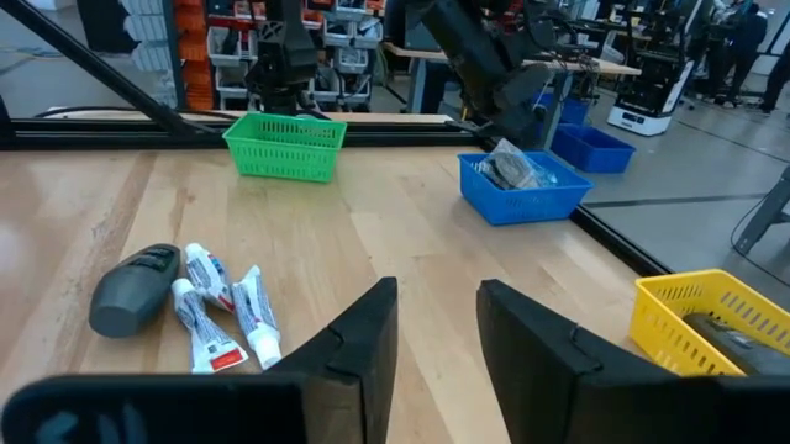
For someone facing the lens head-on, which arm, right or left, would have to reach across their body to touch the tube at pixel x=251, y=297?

left

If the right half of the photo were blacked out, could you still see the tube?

yes

